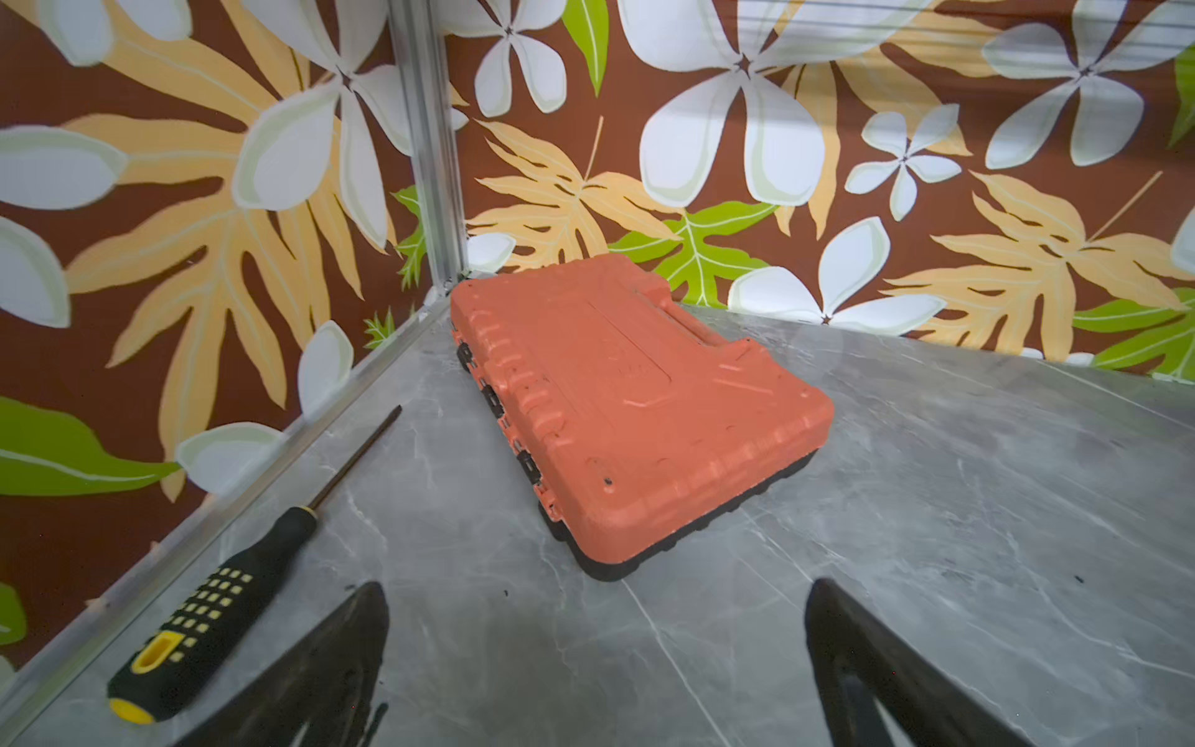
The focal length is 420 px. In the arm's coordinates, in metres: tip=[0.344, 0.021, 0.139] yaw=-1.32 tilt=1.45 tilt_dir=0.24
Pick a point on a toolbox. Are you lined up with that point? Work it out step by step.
Toolbox: at (635, 413)
Where the gripper would land if lowered straight down: below the image
Error right in the image ≈ 0.030 m
Error up in the image ≈ 0.145 m
Image right, in the arm's axes = (cos(yaw), sin(yaw)) = (cos(-1.32), sin(-1.32)) = (0.248, -0.969)
Image up, in the arm's axes = (-sin(yaw), cos(yaw)) = (0.969, 0.248)
Move = error right × image right + error up × image up = 0.030 × (0.248, -0.969) + 0.145 × (0.969, 0.248) = (0.148, 0.007) m
Target = tip + move = (0.344, 0.021) + (0.148, 0.007) = (0.492, 0.028) m
Length of the move = √(0.148² + 0.007²) = 0.148 m
Lined up (within 0.02 m)? 0.148 ≥ 0.02, so no
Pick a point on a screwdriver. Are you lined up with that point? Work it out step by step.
Screwdriver: at (213, 602)
Where the gripper would land if lowered straight down: below the image
Error right in the image ≈ -0.164 m
Error up in the image ≈ 0.052 m
Image right, in the arm's axes = (cos(yaw), sin(yaw)) = (cos(-1.32), sin(-1.32)) = (0.248, -0.969)
Image up, in the arm's axes = (-sin(yaw), cos(yaw)) = (0.969, 0.248)
Move = error right × image right + error up × image up = -0.164 × (0.248, -0.969) + 0.052 × (0.969, 0.248) = (0.010, 0.172) m
Target = tip + move = (0.344, 0.021) + (0.010, 0.172) = (0.354, 0.193) m
Length of the move = √(0.010² + 0.172²) = 0.172 m
Lined up (within 0.02 m)? 0.172 ≥ 0.02, so no
